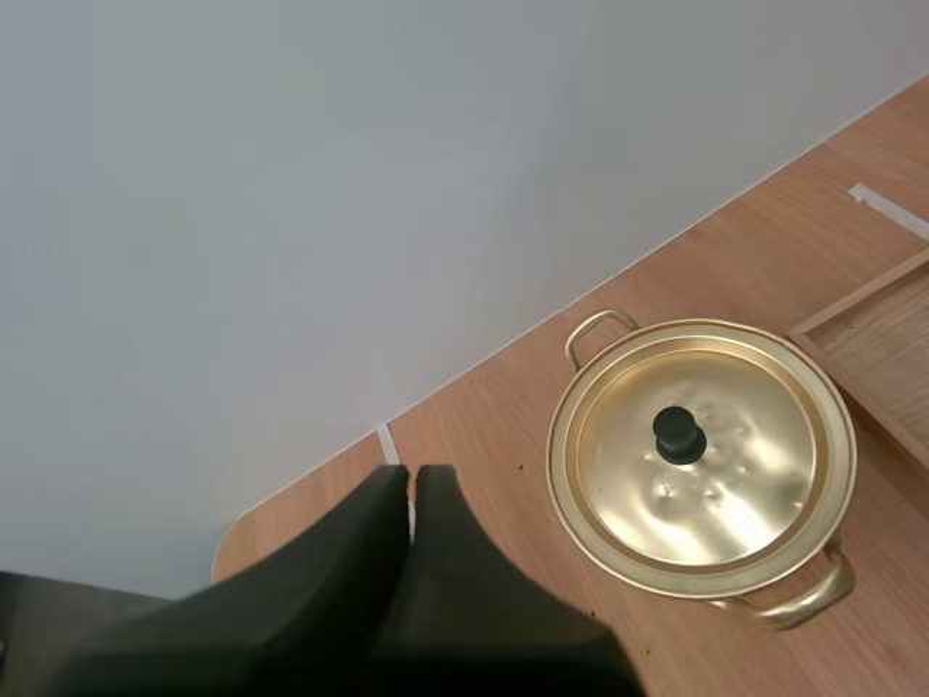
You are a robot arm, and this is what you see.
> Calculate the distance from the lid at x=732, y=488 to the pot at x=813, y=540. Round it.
Roughly 4 centimetres.
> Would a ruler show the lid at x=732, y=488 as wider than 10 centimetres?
Yes.
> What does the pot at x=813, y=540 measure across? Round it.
Roughly 17 centimetres.
